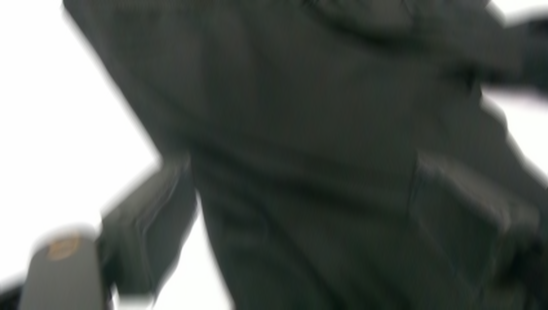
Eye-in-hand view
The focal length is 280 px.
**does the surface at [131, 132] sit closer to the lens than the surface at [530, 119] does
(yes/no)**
Yes.

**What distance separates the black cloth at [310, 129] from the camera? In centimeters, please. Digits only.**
16.5

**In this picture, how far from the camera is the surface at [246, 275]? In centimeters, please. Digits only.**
12.3

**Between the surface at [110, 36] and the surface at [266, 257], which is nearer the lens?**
surface at [266, 257]

